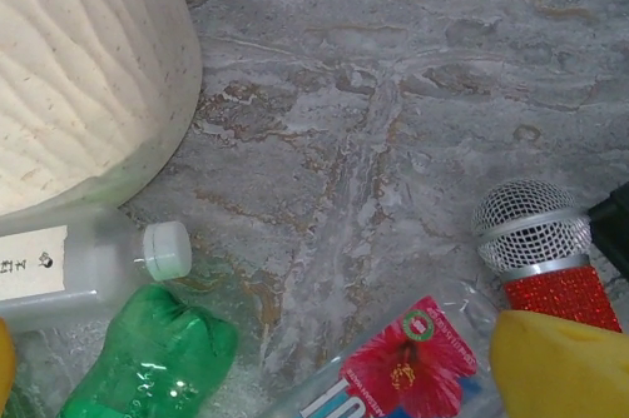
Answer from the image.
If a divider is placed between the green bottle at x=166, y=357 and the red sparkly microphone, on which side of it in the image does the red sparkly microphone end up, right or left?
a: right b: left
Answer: a
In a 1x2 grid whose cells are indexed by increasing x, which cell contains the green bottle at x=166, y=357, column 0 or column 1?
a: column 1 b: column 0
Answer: b
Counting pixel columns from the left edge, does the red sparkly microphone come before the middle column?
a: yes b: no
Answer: b
